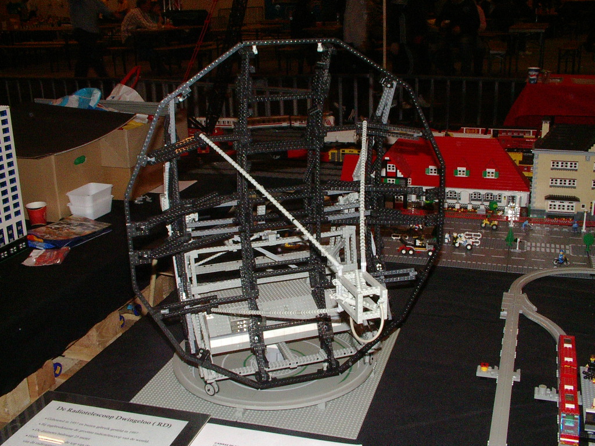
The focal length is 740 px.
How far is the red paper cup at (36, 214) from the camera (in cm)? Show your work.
Opposite edges: (36, 201), (36, 225)
Actual size ≈ 8.7 cm
Size in pixels = 225 - 201 = 24 px
Distance from the camera = focal length · actual size / size in pixels = 740 · 8.7 / 24 = 268.2 cm
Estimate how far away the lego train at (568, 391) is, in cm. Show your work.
Opposite edges: (568, 335), (569, 445)
Actual size ≈ 22.8 cm
Size in pixels = √((569 - 568)² + (445 - 335)²) = 110 px
Distance from the camera = focal length · actual size / size in pixels = 740 · 22.8 / 110 = 153.4 cm
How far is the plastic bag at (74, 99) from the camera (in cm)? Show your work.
Opposite edges: (56, 100), (100, 100)
Actual size ≈ 20.7 cm
Size in pixels = 100 - 56 = 44 px
Distance from the camera = focal length · actual size / size in pixels = 740 · 20.7 / 44 = 348.1 cm
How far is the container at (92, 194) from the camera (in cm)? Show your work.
Opposite edges: (69, 202), (112, 185)
Actual size ≈ 17.3 cm
Size in pixels = √((112 - 69)² + (202 - 185)²) = 46 px
Distance from the camera = focal length · actual size / size in pixels = 740 · 17.3 / 46 = 278.3 cm
